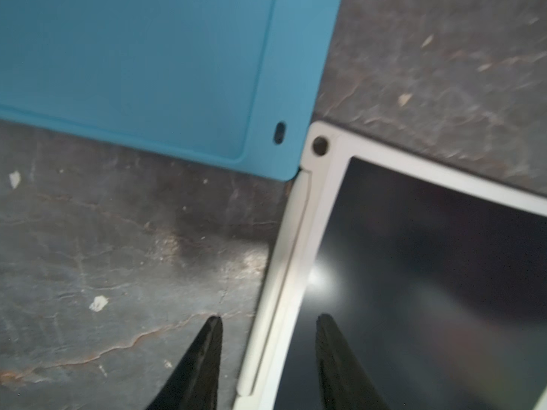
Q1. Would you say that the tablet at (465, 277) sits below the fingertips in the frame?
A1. no

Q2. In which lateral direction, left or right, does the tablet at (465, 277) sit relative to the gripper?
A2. right

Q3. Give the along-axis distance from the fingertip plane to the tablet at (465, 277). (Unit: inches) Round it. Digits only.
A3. 2

